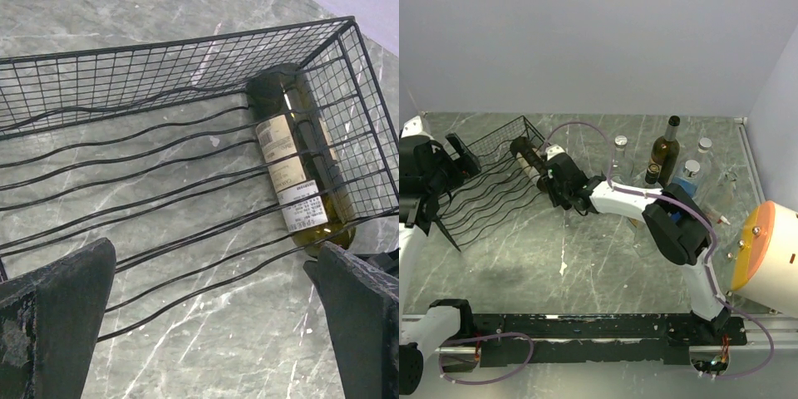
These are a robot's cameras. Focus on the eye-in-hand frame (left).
Operator: If we only count the gripper's forward direction, how far is the rack near [129, 75] from the fingertips?
Robot: 28.1 centimeters
Operator: tool tip to the bottle near [299, 166], distance please
Robot: 25.5 centimeters
Operator: If I wanted my jaws lined up with the rack near [129, 75], how far would I slide sideways?
Robot: left: 11.0 centimeters
